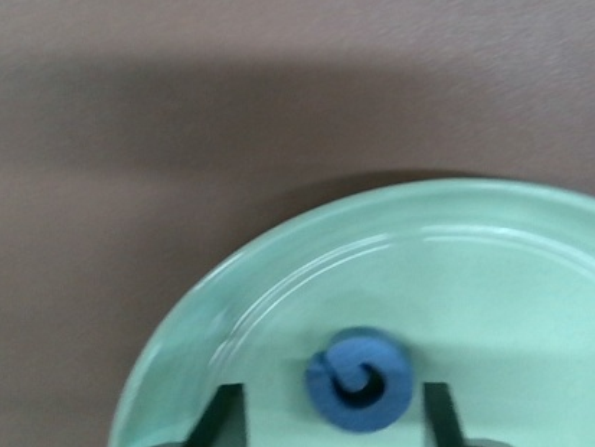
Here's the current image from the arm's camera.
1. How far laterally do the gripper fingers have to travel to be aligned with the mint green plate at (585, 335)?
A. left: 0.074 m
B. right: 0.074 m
B
